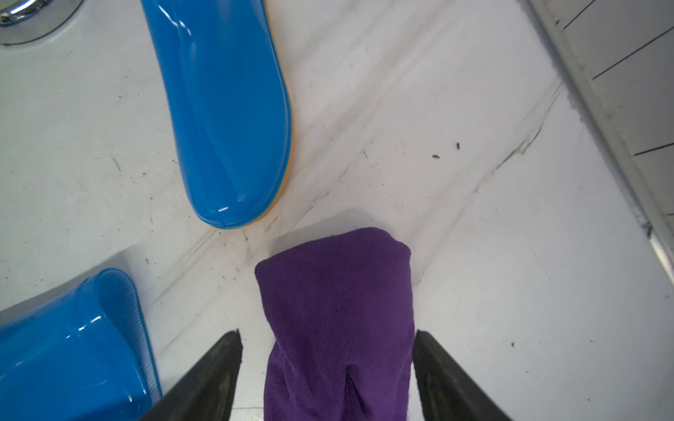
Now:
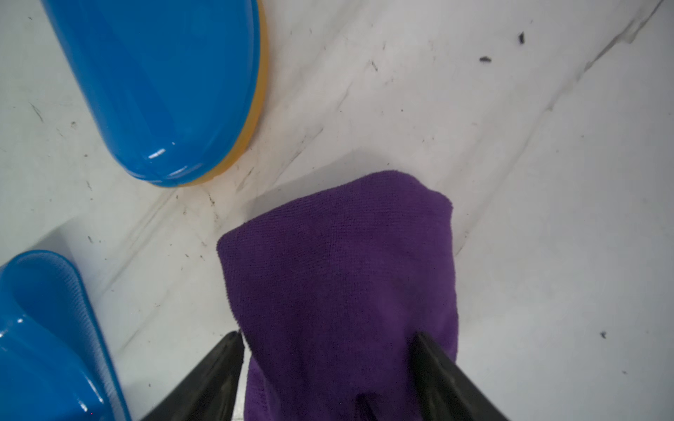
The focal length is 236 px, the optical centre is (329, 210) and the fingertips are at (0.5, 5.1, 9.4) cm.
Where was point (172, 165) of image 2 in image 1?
[233, 215]
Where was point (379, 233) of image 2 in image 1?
[365, 267]
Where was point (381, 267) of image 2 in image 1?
[366, 289]
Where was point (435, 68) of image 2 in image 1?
[404, 159]
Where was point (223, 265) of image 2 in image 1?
[260, 284]
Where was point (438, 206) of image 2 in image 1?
[401, 251]
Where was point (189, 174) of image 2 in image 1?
[241, 221]
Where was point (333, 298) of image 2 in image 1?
[334, 309]
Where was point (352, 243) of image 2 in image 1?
[347, 273]
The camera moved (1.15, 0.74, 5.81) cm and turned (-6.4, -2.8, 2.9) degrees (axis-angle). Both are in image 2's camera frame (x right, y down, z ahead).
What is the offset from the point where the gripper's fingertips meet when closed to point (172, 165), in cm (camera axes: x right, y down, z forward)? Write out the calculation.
Same point in image 1: (233, 215)
Lens distortion: small
With the camera's turn undone = (233, 215) rotated by (6.4, 2.8, -2.9) degrees = (246, 193)
Disparity in x = 246 − 172 = 74 px
Pixels from centre = 246 − 329 = -83 px
Depth = (focal length × move right − pixels from centre × move ahead) ÷ disparity = (236 × 1.15 − (-83) × 5.81) ÷ 74 = (271.4 − (-482.23)) ÷ 74 = 753.63 ÷ 74 = 10.2 cm
Right of the camera = (x − centre x) × depth ÷ focal length = (172 − 329) × 10.2 ÷ 236 = -6.8 cm
Down from the camera = (y − centre y) × depth ÷ focal length = (165 − 210) × 10.2 ÷ 236 = -1.9 cm
From the fingertips = (right, down, depth) − fingertips = (-6.8, -1.9, 10.2) − (0.5, 5.1, 9.4) = (-7.3, -7.0, 0.8) cm
Is that point where the fingertips would close? no
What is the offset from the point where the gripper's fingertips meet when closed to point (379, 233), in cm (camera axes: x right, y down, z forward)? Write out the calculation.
Same point in image 1: (365, 267)
Lens distortion: small
With the camera's turn undone = (365, 267) rotated by (6.4, 2.8, -2.9) degrees = (378, 238)
Disparity in y = 238 − 233 = 5 px, too small to triangulate
Depth by eye ≈ 9.6 cm
Right of the camera = (x − centre x) × depth ÷ focal length = (379 − 329) × 9.6 ÷ 236 = 2.0 cm
Down from the camera = (y − centre y) × depth ÷ focal length = (233 − 210) × 9.6 ÷ 236 = 0.9 cm
From the fingertips = (right, down, depth) − fingertips = (2.0, 0.9, 9.6) − (0.5, 5.1, 9.4) = (1.5, -4.2, 0.2) cm
Is that point where the fingertips would close? no
